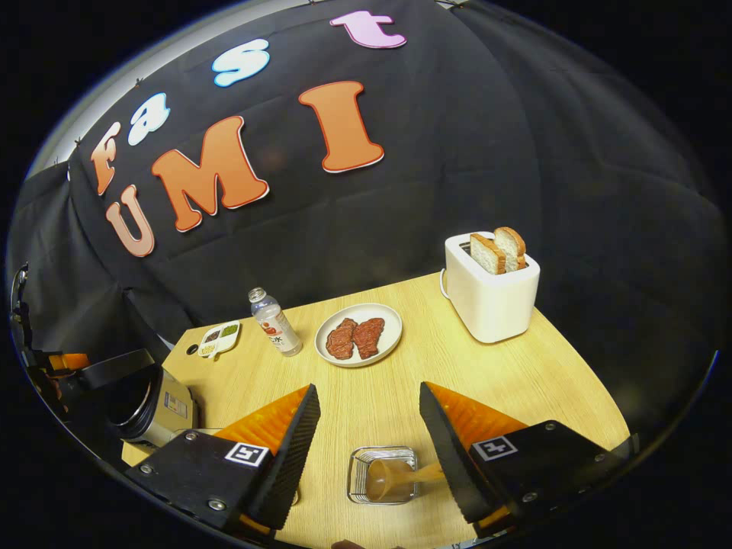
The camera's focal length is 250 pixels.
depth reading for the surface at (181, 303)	80 cm
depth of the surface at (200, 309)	82 cm
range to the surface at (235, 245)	68 cm
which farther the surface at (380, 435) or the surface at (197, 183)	The surface at (197, 183)
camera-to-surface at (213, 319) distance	85 cm
